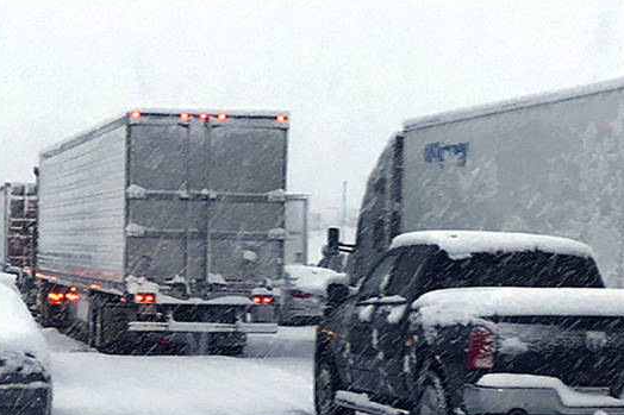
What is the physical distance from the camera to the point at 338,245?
25.9 meters

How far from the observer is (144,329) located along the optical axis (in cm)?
2404

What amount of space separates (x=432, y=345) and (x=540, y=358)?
2.77ft

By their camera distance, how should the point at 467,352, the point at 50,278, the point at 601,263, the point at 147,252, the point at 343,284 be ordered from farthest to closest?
the point at 50,278
the point at 147,252
the point at 601,263
the point at 343,284
the point at 467,352

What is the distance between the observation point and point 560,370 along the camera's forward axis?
38.3 ft

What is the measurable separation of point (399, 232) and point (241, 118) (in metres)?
3.10

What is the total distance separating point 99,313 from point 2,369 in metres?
12.5

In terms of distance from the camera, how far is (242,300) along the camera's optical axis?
24.2 m

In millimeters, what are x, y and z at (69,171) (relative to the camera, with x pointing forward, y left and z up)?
(30350, 4270, 629)

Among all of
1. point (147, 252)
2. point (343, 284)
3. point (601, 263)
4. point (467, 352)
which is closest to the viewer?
point (467, 352)

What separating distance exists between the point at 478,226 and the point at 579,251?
873 cm

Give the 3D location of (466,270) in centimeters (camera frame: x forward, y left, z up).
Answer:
(1334, -121, -50)

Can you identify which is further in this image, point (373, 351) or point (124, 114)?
point (124, 114)

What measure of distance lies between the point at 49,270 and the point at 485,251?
20.4 metres

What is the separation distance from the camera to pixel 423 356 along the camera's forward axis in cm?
1227

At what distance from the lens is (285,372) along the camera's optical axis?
2130 cm

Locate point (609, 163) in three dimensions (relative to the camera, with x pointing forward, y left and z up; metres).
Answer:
(18.81, -3.30, 0.49)

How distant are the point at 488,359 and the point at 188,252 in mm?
13145

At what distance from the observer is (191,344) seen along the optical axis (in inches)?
999

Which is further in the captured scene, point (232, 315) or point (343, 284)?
point (232, 315)

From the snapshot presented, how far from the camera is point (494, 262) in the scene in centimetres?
1355

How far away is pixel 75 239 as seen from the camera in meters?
29.1

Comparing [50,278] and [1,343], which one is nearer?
[1,343]
